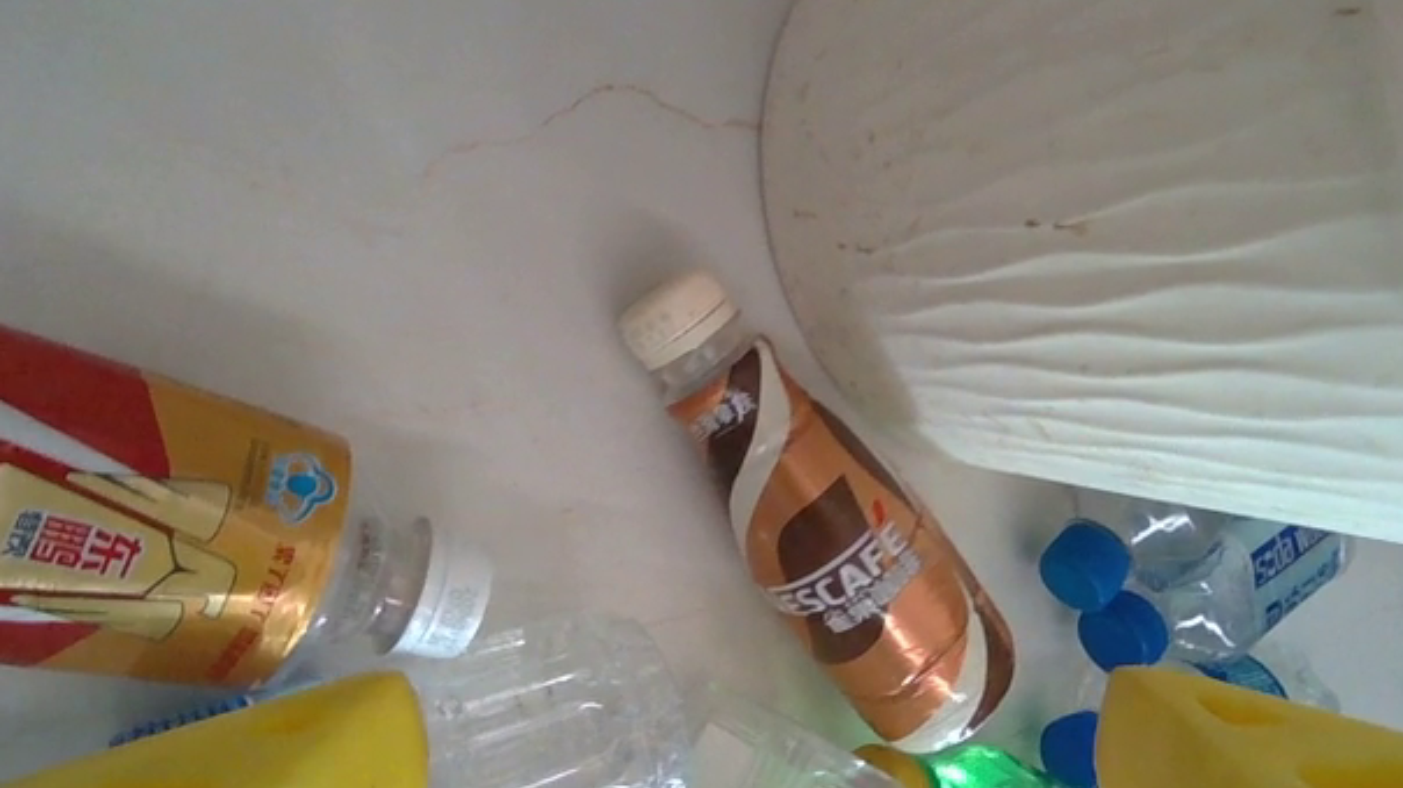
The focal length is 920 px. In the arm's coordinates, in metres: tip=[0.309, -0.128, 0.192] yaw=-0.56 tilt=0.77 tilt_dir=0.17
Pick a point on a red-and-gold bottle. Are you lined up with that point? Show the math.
Red-and-gold bottle: pixel (163, 542)
Going straight down, the gripper lands at: (404, 554)
Gap right in the image ≈ -0.048 m
Gap up in the image ≈ 0.009 m
Image right, in the arm's axes = (cos(yaw), sin(yaw)) = (cos(-0.56), sin(-0.56)) = (0.847, -0.531)
Image up, in the arm's axes = (-sin(yaw), cos(yaw)) = (0.531, 0.847)
Move = gap right · image right + gap up · image up = -0.048 · (0.847, -0.531) + 0.009 · (0.531, 0.847) = (-0.036, 0.033) m
New position = tip + move = (0.309, -0.128) + (-0.036, 0.033) = (0.273, -0.095) m
Length of the move = √((-0.036)² + 0.033²) = 0.049 m
Lined up (within 0.02 m)? 0.049 ≥ 0.02, so no
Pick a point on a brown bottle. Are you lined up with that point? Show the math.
Brown bottle: pixel (849, 568)
Going straight down, the gripper lands at: (404, 554)
Gap right in the image ≈ 0.123 m
Gap up in the image ≈ -0.015 m
Image right, in the arm's axes = (cos(yaw), sin(yaw)) = (cos(-0.56), sin(-0.56)) = (0.847, -0.531)
Image up, in the arm's axes = (-sin(yaw), cos(yaw)) = (0.531, 0.847)
Move = gap right · image right + gap up · image up = 0.123 · (0.847, -0.531) + (-0.015) · (0.531, 0.847) = (0.096, -0.078) m
New position = tip + move = (0.309, -0.128) + (0.096, -0.078) = (0.405, -0.206) m
Length of the move = √(0.096² + (-0.078)²) = 0.124 m
Lined up (within 0.02 m)? 0.124 ≥ 0.02, so no
